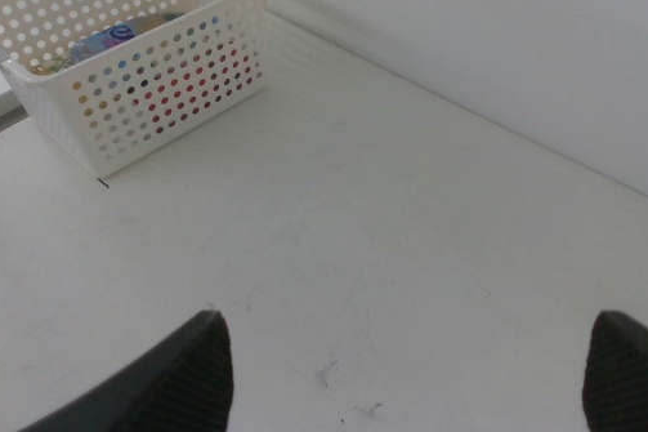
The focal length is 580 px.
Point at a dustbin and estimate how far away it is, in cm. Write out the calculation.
Pixel: (159, 78)
Edges: (3, 73), (266, 73)
Size in the image = 266 − 3 = 263 px
True size ≈ 28.5 cm
Depth = focal length × true size / size in the image = 580 × 28.5 / 263 = 62.9 cm
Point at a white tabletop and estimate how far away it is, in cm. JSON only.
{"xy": [390, 237], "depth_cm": 57.8}
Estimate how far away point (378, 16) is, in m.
0.717
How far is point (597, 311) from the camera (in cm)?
52.8
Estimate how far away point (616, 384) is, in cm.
10.4
